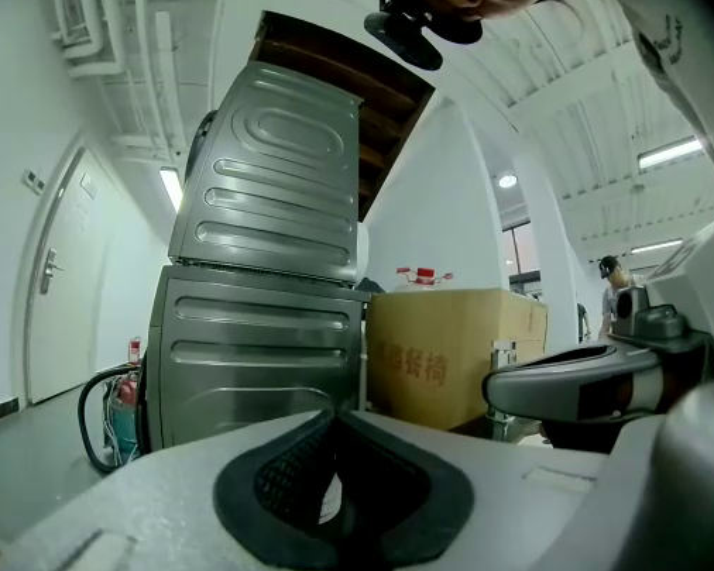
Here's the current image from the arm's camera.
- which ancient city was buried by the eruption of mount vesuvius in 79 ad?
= pompeii
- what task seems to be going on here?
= no clear task is visible, as the gripper isn't holding anything and just faces some stacked metal appliances and a cardboard box.
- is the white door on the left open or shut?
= the door looks shut.
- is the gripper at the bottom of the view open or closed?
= it looks closed, with the tips of the two dark fingers meeting.
- Checking: how far is the cardboard box seen at <455, 354> from my camera right now in centimetres? Number only.
= 53.4
- Give me the depth of point <431, 405>. Use centimetres. Number only.
= 55.2
